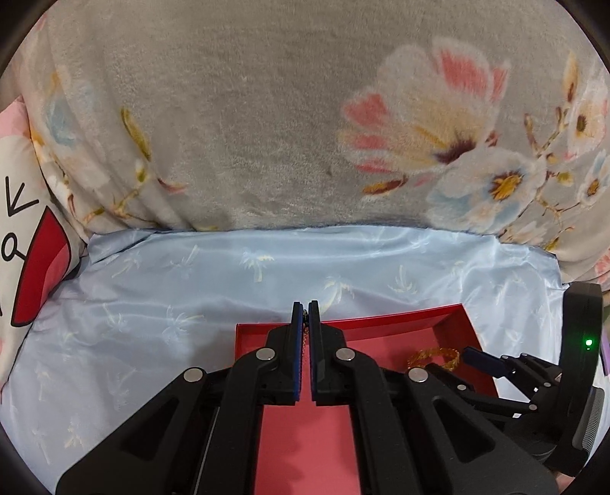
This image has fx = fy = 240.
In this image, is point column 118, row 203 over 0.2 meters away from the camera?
Yes
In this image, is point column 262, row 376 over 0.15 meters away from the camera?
No
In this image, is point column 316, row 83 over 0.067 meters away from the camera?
Yes
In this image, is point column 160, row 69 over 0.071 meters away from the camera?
Yes
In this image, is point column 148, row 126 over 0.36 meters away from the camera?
No
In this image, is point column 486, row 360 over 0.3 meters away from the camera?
No
